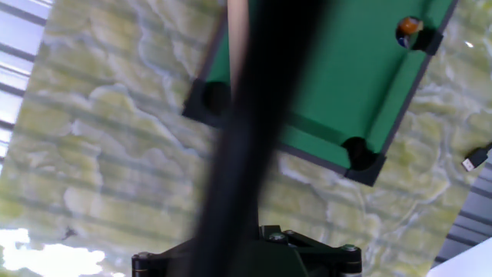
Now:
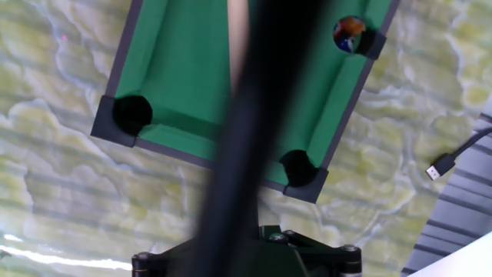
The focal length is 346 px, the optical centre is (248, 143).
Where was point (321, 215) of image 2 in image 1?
[365, 204]
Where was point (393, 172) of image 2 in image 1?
[432, 164]
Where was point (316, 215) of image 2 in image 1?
[360, 203]
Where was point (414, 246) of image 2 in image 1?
[446, 236]
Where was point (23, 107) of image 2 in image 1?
[103, 90]
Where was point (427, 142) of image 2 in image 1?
[462, 137]
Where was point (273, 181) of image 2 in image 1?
[336, 164]
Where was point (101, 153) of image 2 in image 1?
[171, 137]
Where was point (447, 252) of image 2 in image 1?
[475, 242]
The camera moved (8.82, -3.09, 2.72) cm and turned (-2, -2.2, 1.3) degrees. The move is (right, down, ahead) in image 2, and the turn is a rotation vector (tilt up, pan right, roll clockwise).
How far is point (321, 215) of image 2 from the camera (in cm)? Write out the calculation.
Match in image 1: (365, 204)
Lens distortion: small
Without the rotation = (365, 204) rotated by (2, 2.2, -1.3) degrees = (381, 190)
Parallax in x = 381 - 321 = 60 px
Pixels from centre = 381 - 248 = 133 px
Depth = (focal length · move right - pixels from centre · move ahead) / parallax = (346 · 8.82 - 133 · 2.72) / 60 = (3051.72 - 361.76) / 60 = 2689.96 / 60 = 44.8 cm
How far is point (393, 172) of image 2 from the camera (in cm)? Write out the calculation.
Match in image 1: (432, 164)
Lens distortion: small
Without the rotation = (432, 164) rotated by (2, 2.2, -1.3) degrees = (449, 148)
Parallax in x = 449 - 393 = 56 px
Pixels from centre = 449 - 248 = 201 px
Depth = (focal length · move right - pixels from centre · move ahead) / parallax = (346 · 8.82 - 201 · 2.72) / 56 = (3051.72 - 546.72) / 56 = 2505 / 56 = 44.7 cm
